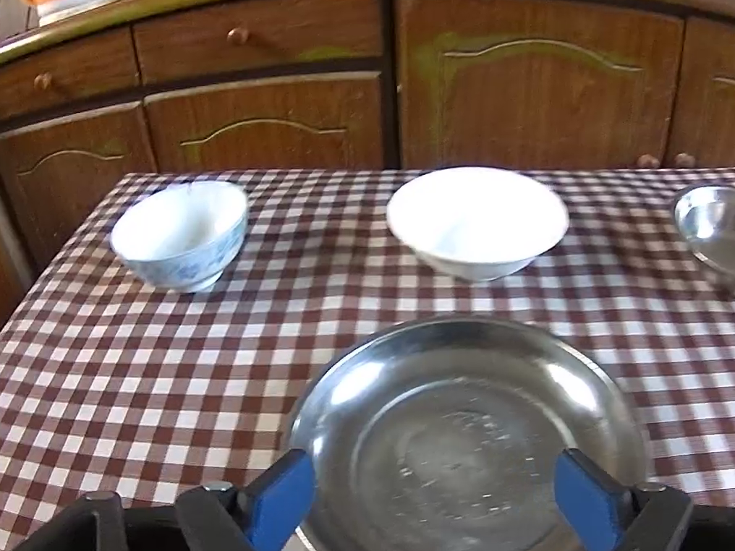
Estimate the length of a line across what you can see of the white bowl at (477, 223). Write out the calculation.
Real size ~ 15.0 cm
Edges: (388, 224), (568, 224)
Apparent size = 568 - 388 = 180 px
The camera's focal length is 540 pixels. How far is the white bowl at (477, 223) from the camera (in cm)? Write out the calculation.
Distance from the camera = focal length * real size / apparent size = 540 * 15.0 / 180 = 45.0 cm
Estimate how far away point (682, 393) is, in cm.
36.7
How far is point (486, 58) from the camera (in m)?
0.624
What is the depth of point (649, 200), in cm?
57.1
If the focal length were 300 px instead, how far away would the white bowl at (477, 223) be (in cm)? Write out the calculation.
Distance from the camera = focal length * real size / apparent size = 300 * 15.0 / 180 = 25.0 cm
